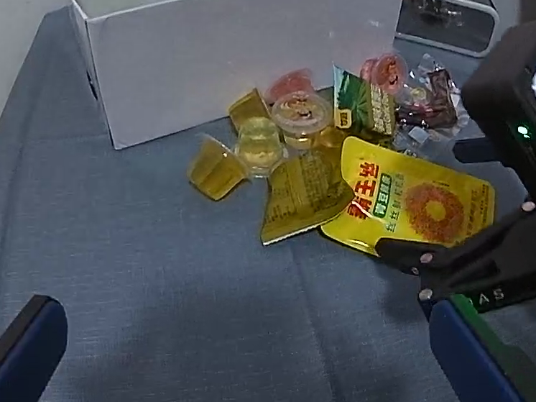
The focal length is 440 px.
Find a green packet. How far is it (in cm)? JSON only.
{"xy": [365, 109], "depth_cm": 33.5}
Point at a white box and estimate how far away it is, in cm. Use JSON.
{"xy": [189, 18], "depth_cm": 30.2}
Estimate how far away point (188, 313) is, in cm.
26.0
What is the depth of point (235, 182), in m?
0.32
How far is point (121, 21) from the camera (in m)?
0.28
